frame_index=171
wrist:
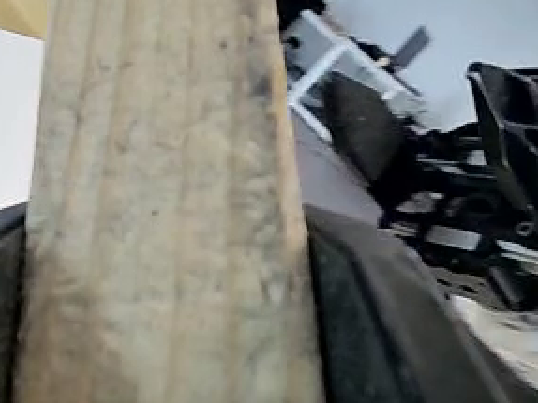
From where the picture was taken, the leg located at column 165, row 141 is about 8.5 centimeters away.
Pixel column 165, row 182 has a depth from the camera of 8.3 centimeters.
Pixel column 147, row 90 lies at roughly 8.8 centimeters from the camera.
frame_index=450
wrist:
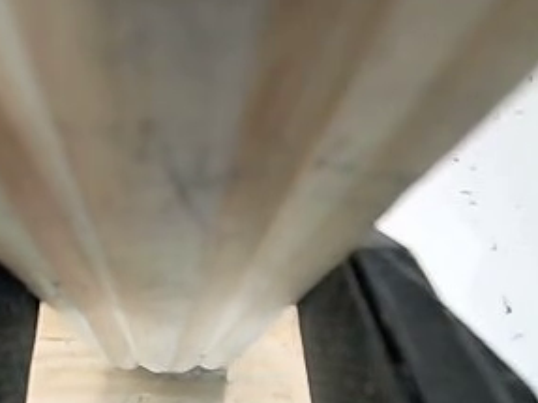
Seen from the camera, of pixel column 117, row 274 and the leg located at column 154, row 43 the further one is pixel column 117, row 274.
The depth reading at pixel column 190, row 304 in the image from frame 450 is 7.7 centimeters.
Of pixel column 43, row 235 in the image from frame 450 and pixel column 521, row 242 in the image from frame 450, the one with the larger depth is pixel column 521, row 242 in the image from frame 450.
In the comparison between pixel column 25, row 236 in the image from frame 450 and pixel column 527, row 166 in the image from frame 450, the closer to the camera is pixel column 25, row 236 in the image from frame 450.
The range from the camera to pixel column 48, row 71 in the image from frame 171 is 8.9 centimeters.
